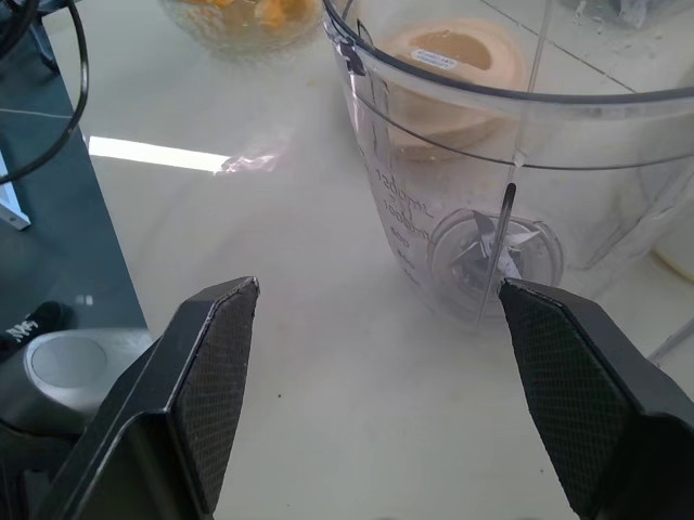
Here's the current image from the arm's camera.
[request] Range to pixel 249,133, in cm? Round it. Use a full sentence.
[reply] The estimated depth of pixel 249,133 from the camera is 36 cm.
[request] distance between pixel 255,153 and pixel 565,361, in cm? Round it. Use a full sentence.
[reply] A string stretched from pixel 255,153 to pixel 565,361 would measure 31 cm.
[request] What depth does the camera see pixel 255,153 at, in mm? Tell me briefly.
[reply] The depth of pixel 255,153 is 346 mm.
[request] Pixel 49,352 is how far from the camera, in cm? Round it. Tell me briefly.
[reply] The camera is separated from pixel 49,352 by 35 cm.
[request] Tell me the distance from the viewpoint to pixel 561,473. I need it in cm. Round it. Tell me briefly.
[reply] Pixel 561,473 is at a depth of 7 cm.
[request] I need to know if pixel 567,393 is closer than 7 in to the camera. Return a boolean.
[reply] True
